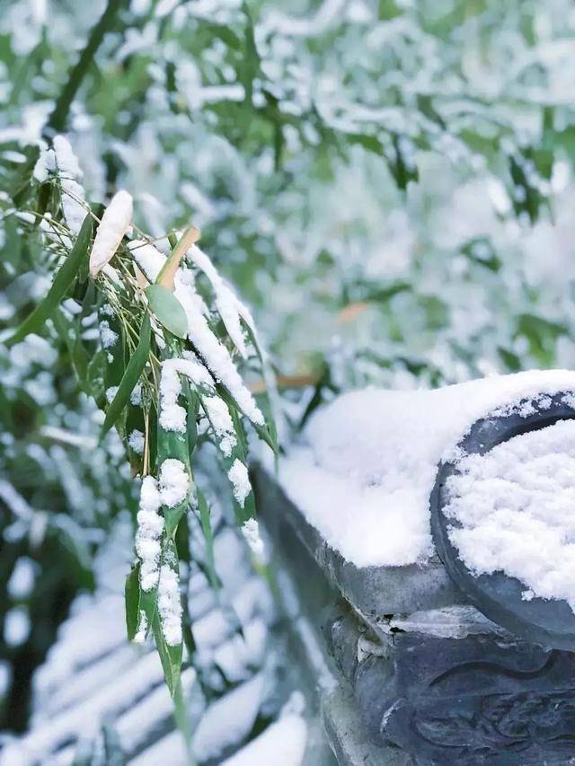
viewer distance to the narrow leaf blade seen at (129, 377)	60.9 cm
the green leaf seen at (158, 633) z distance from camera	58.3 cm
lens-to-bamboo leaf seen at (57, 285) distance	65.8 cm
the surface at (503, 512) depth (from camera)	61.4 cm
